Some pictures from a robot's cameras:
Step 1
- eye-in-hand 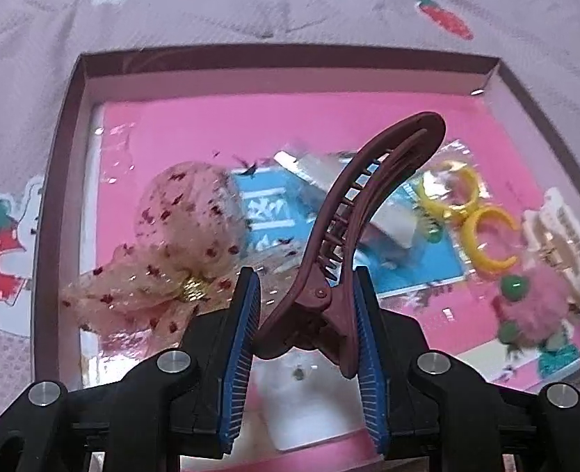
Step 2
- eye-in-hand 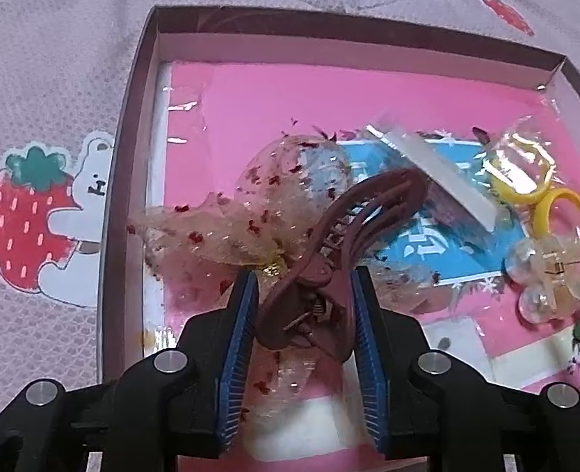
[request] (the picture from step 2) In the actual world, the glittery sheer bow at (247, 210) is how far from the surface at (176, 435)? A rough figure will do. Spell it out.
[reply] Ninety-five millimetres
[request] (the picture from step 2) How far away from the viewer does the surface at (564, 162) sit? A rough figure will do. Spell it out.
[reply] Two hundred fifty-one millimetres
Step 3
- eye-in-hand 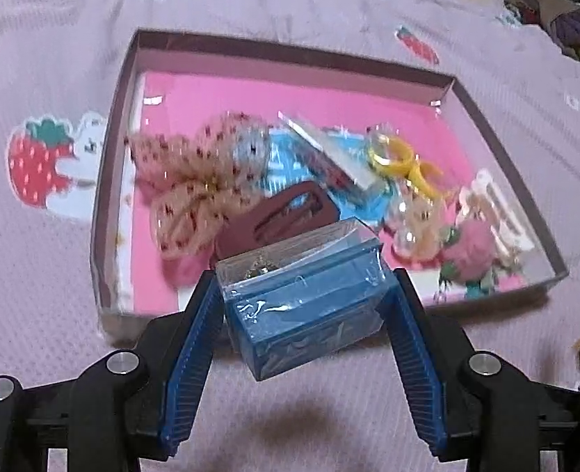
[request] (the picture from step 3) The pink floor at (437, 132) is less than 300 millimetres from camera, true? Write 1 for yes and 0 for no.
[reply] 0
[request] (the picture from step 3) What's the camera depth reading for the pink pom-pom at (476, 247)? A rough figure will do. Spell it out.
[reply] Two hundred sixty-one millimetres
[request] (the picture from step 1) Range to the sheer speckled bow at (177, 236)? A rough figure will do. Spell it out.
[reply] One hundred sixty-eight millimetres
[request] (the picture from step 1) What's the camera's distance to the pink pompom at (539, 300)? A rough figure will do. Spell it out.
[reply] One hundred eighty-four millimetres
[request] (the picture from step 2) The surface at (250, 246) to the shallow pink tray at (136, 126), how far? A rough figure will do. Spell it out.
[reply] Seventy-nine millimetres
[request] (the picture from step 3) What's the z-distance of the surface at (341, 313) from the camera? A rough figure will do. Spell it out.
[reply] One hundred six millimetres
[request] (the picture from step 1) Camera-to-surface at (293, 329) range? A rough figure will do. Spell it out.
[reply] One hundred eight millimetres
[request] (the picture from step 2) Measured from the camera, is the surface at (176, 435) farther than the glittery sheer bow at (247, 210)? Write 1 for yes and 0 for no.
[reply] 0
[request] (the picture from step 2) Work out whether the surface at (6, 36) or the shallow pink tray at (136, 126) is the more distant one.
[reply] The surface at (6, 36)
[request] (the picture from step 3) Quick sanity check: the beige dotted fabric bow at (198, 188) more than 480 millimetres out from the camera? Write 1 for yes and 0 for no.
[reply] 0
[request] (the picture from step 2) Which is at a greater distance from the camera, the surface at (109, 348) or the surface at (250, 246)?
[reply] The surface at (250, 246)
